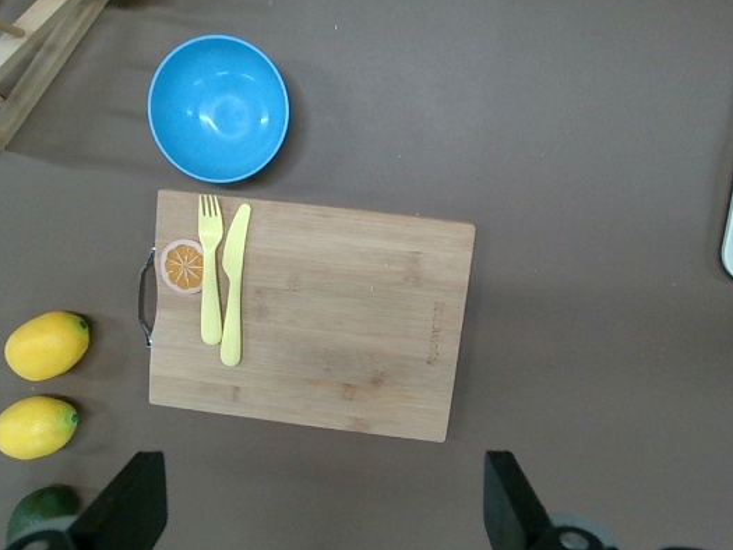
The range from the camera to point (615,228) is 21.8 inches.
The z-distance from the camera to point (235,201) is 21.9 inches.
The distance from the camera to point (59,157) comes out to 22.4 inches.
Point (162,123) and point (105,536) differ in depth, and the closer of them is point (105,536).
The distance from the camera to point (637,459) comes out to 23.3 inches.
The z-distance from the camera to point (500,362) is 22.9 inches.
The actual distance between point (637,459) and point (105,536) is close to 23.9 inches.
From point (235,201) to point (59,157) it is 7.9 inches.
